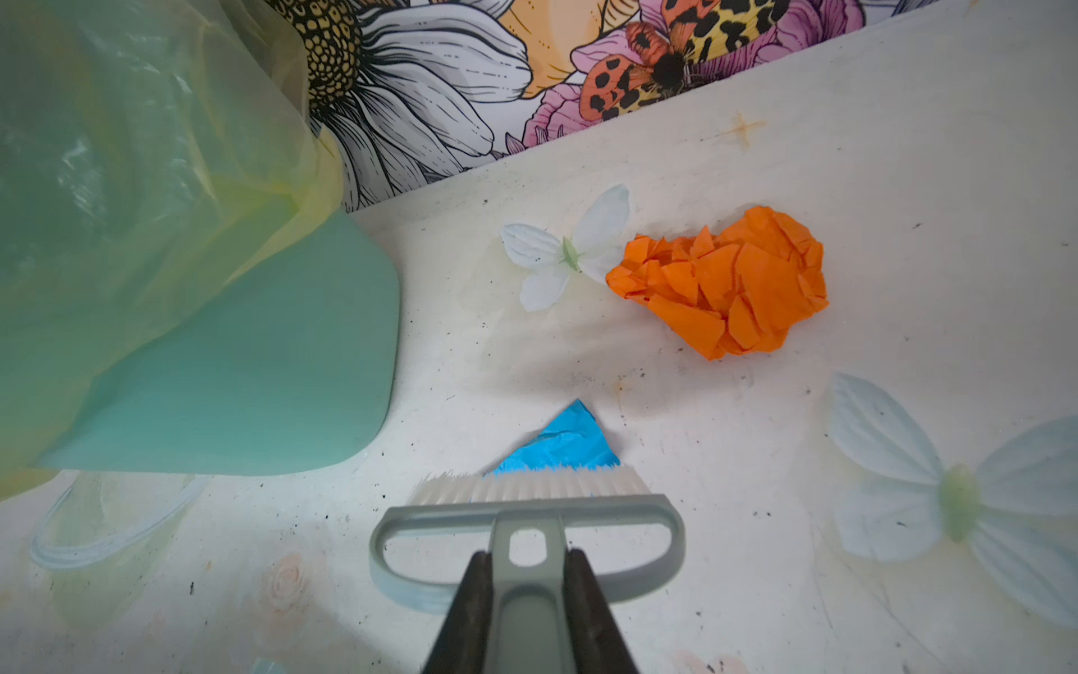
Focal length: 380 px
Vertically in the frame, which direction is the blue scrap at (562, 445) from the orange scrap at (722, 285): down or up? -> down
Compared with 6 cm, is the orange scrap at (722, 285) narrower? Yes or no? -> No
